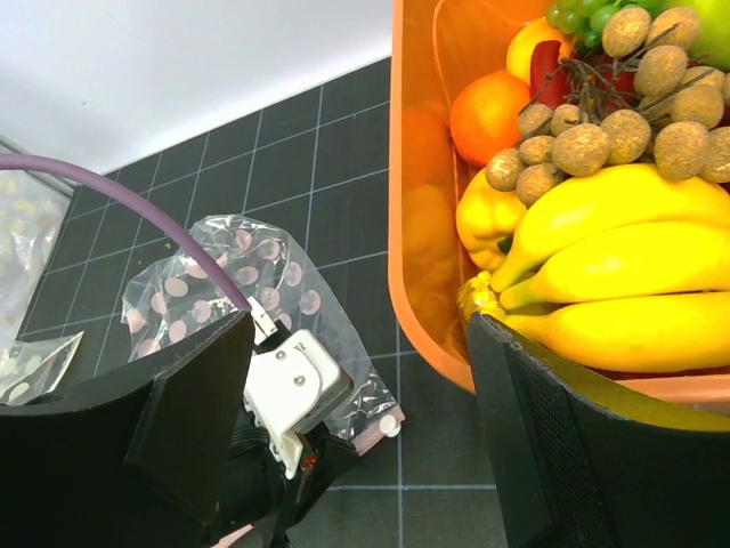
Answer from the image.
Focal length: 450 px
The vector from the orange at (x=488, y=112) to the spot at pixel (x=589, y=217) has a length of 155 mm.
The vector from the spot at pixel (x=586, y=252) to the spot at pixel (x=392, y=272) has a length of 98 mm.
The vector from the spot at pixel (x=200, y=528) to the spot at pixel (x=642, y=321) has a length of 199 mm.
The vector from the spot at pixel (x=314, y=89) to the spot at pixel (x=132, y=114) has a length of 313 mm.
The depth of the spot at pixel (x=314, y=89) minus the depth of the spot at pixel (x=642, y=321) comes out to 426 mm.
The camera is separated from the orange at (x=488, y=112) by 345 mm.
